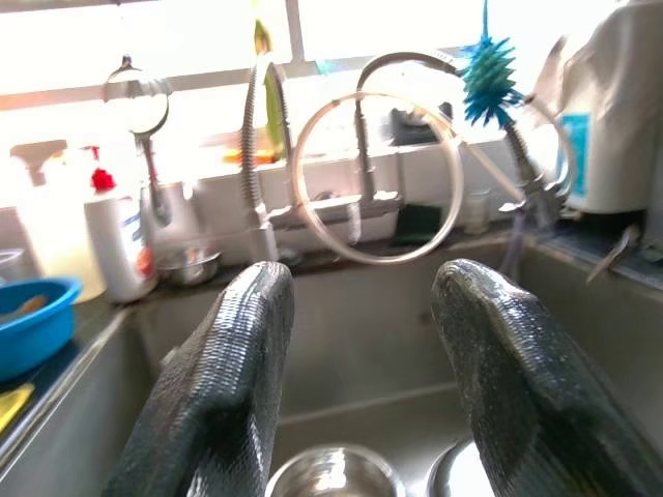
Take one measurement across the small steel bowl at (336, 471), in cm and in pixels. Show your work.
True span ~ 13.3 cm
Endpoints: (277, 471), (394, 471)
Span in pixels = 394 - 277 = 117 px
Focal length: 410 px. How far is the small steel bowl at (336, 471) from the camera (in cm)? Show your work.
Distance from the camera = focal length * true span / span in pixels = 410 * 13.3 / 117 = 46.6 cm
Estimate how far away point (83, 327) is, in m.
0.451
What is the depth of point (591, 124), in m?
0.483
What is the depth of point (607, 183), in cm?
49.1
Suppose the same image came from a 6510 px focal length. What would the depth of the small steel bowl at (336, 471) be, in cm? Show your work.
Distance from the camera = focal length * true span / span in pixels = 6510 * 13.3 / 117 = 740.0 cm
